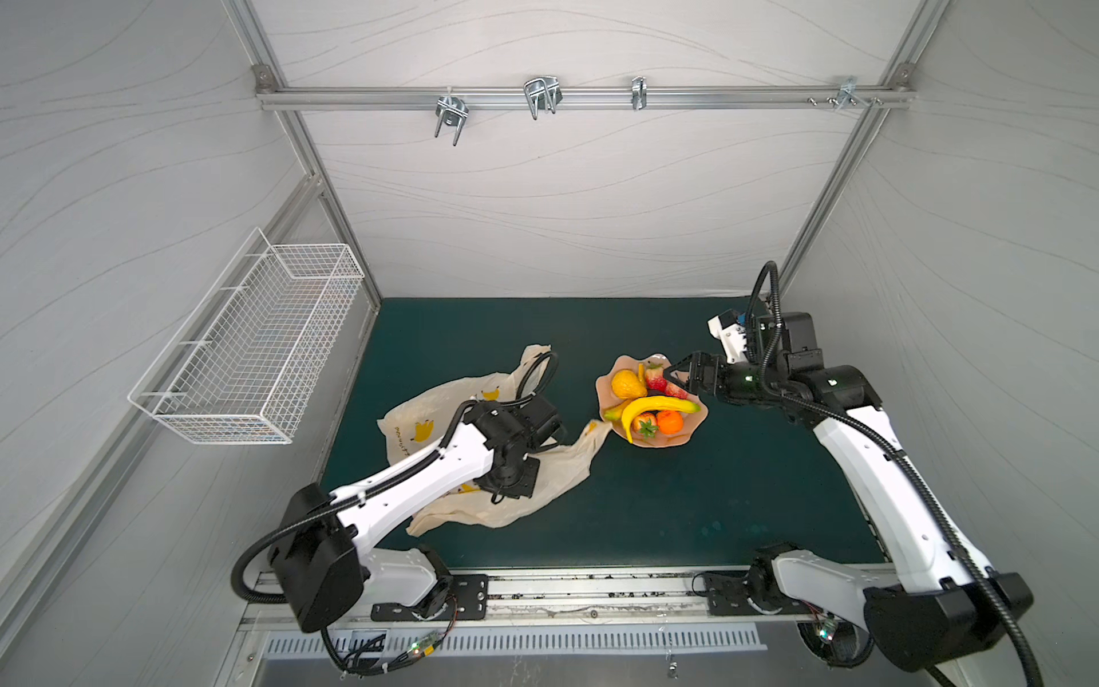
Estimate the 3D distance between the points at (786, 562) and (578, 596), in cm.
36.3
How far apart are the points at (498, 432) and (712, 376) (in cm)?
33.0
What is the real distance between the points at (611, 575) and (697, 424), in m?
0.36
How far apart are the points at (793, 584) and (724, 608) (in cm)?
17.7
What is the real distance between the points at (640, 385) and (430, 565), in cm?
56.6
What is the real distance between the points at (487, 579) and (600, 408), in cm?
40.4
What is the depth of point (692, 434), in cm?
91.0
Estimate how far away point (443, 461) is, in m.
0.50
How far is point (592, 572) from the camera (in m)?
0.78
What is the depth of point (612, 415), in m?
0.91
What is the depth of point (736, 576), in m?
0.72
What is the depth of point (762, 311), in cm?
123.6
